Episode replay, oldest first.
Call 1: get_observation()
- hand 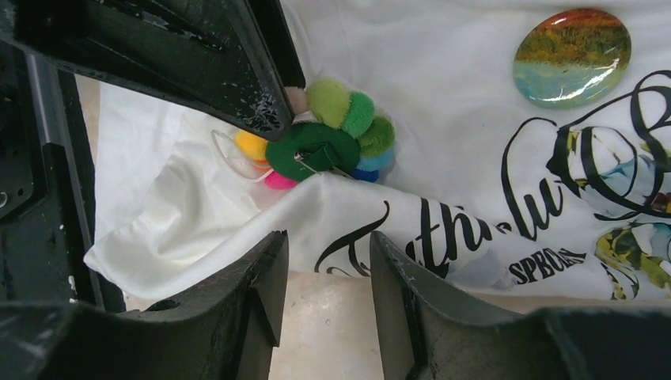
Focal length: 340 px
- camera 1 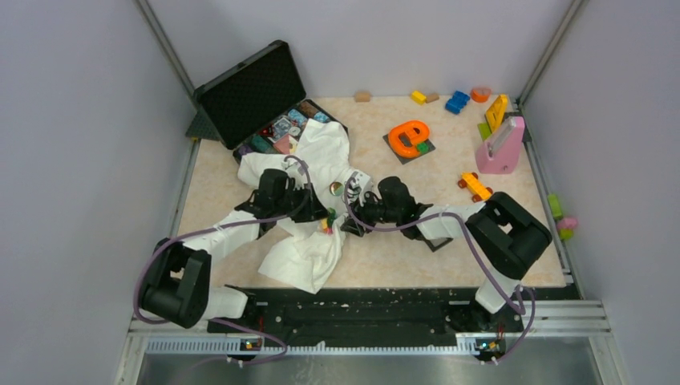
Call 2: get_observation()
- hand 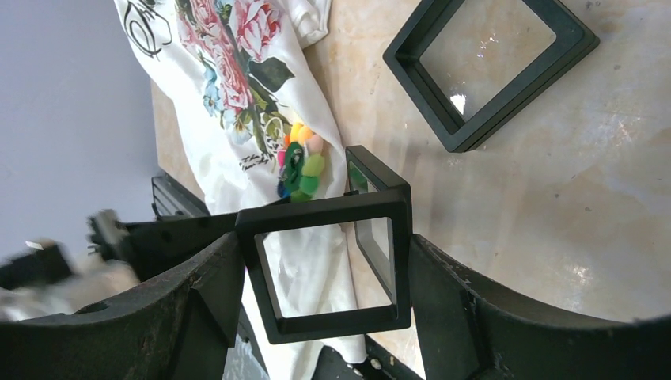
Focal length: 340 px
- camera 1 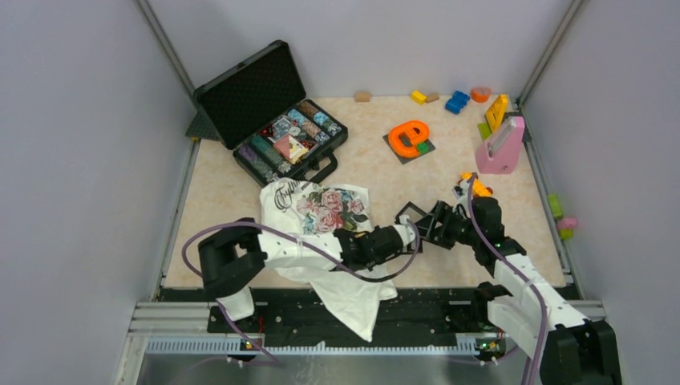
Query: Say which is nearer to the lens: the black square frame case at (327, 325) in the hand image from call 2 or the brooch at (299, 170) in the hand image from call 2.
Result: The black square frame case
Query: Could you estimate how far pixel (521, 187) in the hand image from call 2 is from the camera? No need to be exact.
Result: 16 centimetres
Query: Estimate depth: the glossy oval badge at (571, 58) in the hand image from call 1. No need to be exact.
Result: 15 centimetres
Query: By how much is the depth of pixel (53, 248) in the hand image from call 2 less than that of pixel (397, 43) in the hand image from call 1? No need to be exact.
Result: 7 centimetres
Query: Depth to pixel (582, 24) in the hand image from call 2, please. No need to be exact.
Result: 12 centimetres
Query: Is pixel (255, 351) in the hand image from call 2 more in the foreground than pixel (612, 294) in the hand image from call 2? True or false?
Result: False
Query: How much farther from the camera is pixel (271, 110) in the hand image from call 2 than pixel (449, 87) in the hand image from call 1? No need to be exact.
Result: 12 centimetres
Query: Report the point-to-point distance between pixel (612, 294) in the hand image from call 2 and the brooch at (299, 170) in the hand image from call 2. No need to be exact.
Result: 20 centimetres
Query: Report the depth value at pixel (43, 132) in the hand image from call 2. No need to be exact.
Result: 65 centimetres
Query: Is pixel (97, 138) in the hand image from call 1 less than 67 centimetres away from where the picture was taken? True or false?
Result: True
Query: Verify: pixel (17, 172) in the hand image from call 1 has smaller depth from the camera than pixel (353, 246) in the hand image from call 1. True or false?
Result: False
